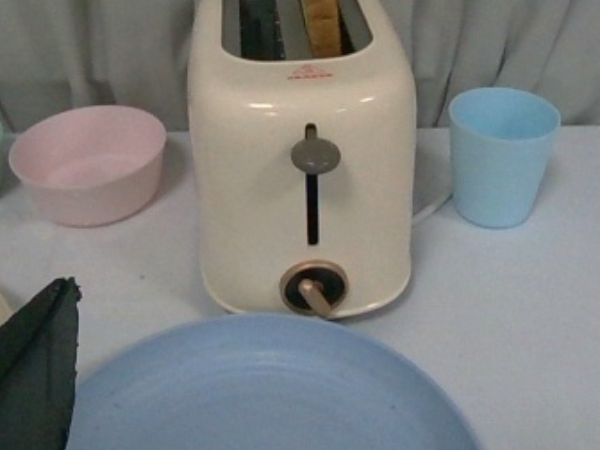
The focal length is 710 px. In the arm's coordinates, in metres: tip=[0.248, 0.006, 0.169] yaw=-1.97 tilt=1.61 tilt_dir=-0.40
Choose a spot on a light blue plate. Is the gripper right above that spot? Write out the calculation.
Light blue plate: pixel (263, 445)
Going straight down, the gripper lands: below the image
Error right in the image ≈ -0.026 m
Error up in the image ≈ 0.170 m
Image right, in the arm's axes = (cos(yaw), sin(yaw)) = (cos(-1.97), sin(-1.97)) = (-0.389, -0.921)
Image up, in the arm's axes = (-sin(yaw), cos(yaw)) = (0.921, -0.389)
Move = error right * image right + error up * image up = -0.026 * (-0.389, -0.921) + 0.170 * (0.921, -0.389) = (0.167, -0.042) m
Goal = tip + move = (0.248, 0.006) + (0.167, -0.042) = (0.415, -0.036) m
Length of the move = sqrt(0.167^2 + (-0.042)^2) = 0.172 m
Lined up (within 0.02 m)? 0.172 >= 0.02, so no
